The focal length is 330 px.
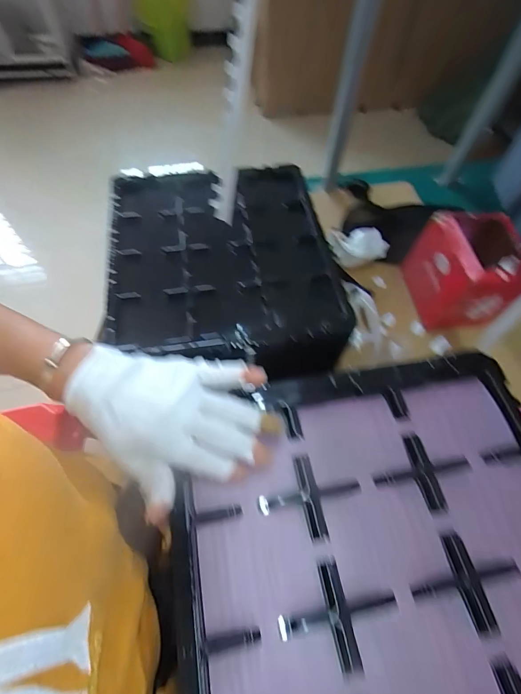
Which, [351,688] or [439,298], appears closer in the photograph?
[351,688]

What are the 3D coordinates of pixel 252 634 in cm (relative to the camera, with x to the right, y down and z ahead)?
(-0.6, 20.5, 23.6)

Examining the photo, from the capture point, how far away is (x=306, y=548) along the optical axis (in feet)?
0.86

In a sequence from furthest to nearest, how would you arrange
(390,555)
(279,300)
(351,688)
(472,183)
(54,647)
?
(472,183), (279,300), (390,555), (351,688), (54,647)

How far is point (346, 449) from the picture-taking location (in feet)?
0.98

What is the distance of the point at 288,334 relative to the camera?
0.44 meters

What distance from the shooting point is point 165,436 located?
24.8 centimetres

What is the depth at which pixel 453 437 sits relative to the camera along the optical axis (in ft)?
0.99

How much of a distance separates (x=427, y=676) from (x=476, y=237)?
1.864 ft

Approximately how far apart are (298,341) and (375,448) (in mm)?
174

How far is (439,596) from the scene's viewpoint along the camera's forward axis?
0.813 feet

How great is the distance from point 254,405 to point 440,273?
439 mm

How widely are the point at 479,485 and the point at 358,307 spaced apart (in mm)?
372

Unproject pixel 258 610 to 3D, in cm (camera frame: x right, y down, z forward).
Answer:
(-0.1, 19.4, 24.4)

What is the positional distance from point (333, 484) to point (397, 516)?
0.06 m

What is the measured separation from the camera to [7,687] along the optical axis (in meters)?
0.13

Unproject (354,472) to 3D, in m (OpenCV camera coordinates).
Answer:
(0.082, 0.109, 0.290)

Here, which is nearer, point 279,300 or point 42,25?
point 279,300

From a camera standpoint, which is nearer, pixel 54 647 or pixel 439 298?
pixel 54 647

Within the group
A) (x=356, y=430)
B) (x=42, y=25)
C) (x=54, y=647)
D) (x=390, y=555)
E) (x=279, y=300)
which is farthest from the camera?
(x=42, y=25)

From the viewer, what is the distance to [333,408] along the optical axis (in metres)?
0.32

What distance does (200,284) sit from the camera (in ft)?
1.57

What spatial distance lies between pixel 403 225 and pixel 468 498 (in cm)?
61.7
